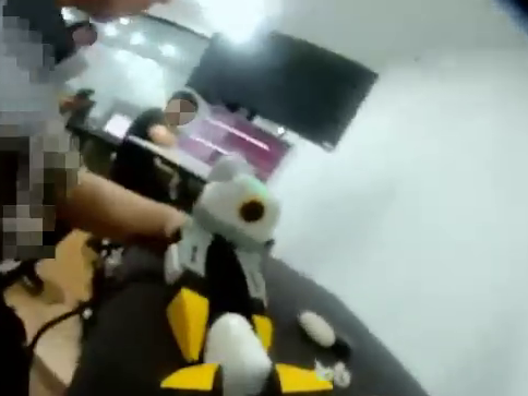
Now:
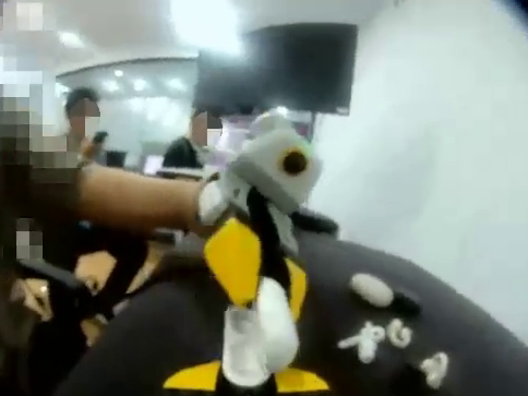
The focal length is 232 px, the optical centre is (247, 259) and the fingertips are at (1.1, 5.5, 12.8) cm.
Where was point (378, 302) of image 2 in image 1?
[322, 342]
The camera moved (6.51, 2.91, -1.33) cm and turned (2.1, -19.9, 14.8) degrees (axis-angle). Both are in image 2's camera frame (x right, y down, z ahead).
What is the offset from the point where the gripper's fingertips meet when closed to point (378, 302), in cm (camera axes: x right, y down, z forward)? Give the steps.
Match in image 1: (322, 342)
Lens distortion: significant, but it mostly cancels in the depth
Corrected for the turn = (322, 342) rotated by (-2.1, 19.9, -14.8) degrees = (455, 332)
Parallax in x = 455 - 378 = 77 px
Pixels from centre = 455 - 247 = 208 px
Depth = (focal length * move right - pixels from centre * move ahead) / parallax = (232 * 6.51 - 208 * (-1.33)) / 77 = (1510.32 - (-276.64)) / 77 = 1786.96 / 77 = 23.2 cm
Right of the camera: about 15.0 cm
Down from the camera: about 4.9 cm
Offset = (right, down, depth) - fingertips = (15.0, 4.9, 23.2) - (1.1, 5.5, 12.8) = (13.9, -0.6, 10.4) cm
If I closed now, would that point be between the fingertips? no
